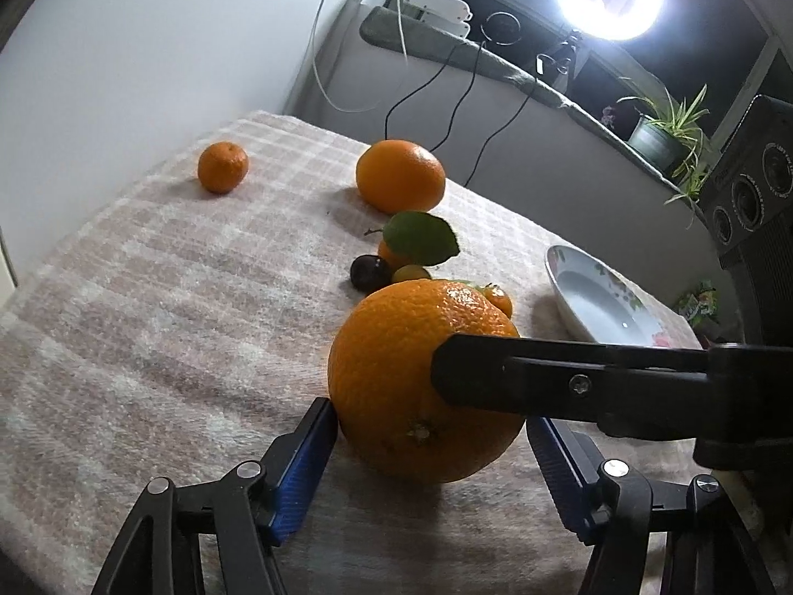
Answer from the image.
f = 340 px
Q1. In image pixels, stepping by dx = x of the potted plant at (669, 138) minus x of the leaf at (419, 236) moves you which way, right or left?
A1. right

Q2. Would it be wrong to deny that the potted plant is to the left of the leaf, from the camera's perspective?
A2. no

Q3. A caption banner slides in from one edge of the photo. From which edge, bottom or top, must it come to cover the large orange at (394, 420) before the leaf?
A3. bottom

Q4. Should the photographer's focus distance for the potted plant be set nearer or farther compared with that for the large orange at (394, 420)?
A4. farther

